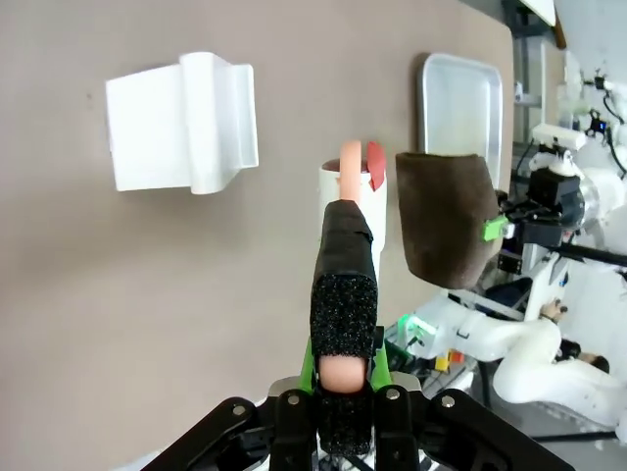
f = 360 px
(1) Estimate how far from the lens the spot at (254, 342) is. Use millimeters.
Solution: 444 mm
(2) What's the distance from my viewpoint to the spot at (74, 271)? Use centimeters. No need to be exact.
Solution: 28 cm
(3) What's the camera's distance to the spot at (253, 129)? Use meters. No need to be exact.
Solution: 0.36 m
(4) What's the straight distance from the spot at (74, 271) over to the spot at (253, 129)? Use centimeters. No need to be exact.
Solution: 23 cm
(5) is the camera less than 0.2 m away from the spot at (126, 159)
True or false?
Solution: false
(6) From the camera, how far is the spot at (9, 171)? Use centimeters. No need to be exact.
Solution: 22 cm
